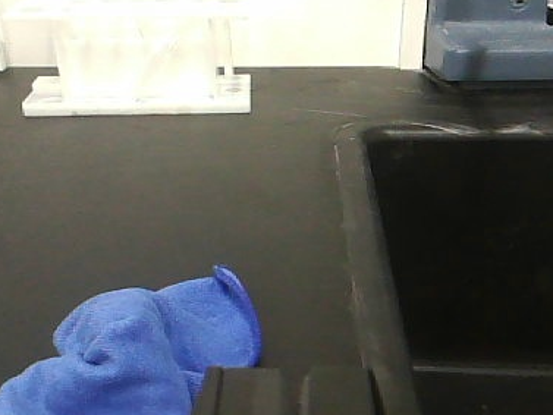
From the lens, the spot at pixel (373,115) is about 69.4 cm away.
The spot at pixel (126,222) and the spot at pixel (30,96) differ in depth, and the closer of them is the spot at pixel (126,222).
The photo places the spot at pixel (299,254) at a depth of 46.7 cm.
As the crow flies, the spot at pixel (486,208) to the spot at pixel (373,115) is 13.9 cm.
